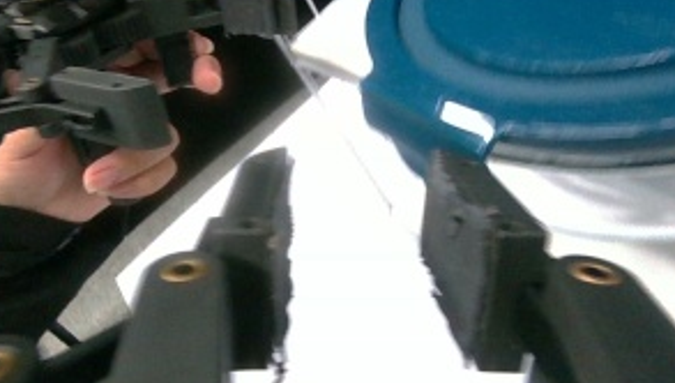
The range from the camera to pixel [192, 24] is 24.1 cm.
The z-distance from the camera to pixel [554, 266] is 7.2 cm.
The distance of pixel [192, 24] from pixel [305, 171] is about 31.3 cm.
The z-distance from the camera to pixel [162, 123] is 16.0 cm.
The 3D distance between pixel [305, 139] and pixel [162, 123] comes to 42.3 cm.
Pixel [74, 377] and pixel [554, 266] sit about 6.7 cm from each other.
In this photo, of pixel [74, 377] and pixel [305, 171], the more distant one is pixel [305, 171].
